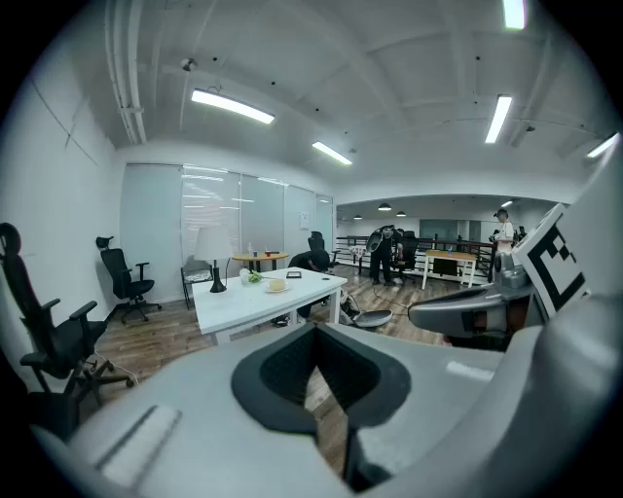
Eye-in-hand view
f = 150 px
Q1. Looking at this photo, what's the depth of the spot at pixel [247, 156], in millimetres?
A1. 2616

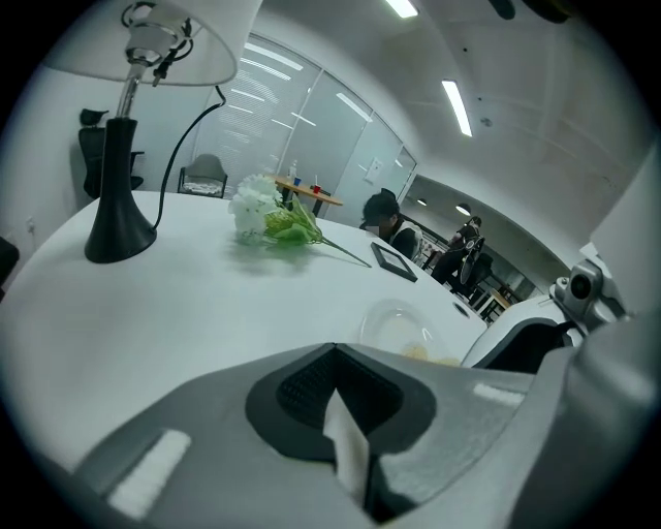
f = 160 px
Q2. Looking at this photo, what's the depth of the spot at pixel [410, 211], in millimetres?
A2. 4069

